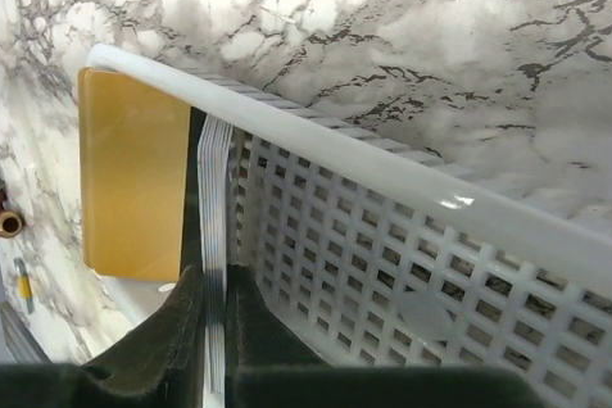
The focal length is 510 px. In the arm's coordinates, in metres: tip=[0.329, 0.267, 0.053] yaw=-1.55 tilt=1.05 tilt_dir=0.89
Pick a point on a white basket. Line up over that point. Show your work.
White basket: pixel (376, 282)
Where the gripper would land: (304, 253)
Error right in the picture ≈ 0.029 m
Error up in the picture ≈ -0.001 m
Picture right, in the arm's axes = (cos(yaw), sin(yaw)) = (cos(-1.55), sin(-1.55)) = (0.021, -1.000)
Picture up, in the arm's axes = (-sin(yaw), cos(yaw)) = (1.000, 0.021)
Move = error right × picture right + error up × picture up = 0.029 × (0.021, -1.000) + (-0.001) × (1.000, 0.021) = (0.000, -0.029) m
Goal = tip + move = (0.329, 0.267) + (0.000, -0.029) = (0.329, 0.238) m
Length of the move = √(0.000² + (-0.029)²) = 0.029 m
Lined up before moving (within 0.02 m)? 0.029 ≥ 0.02, so no
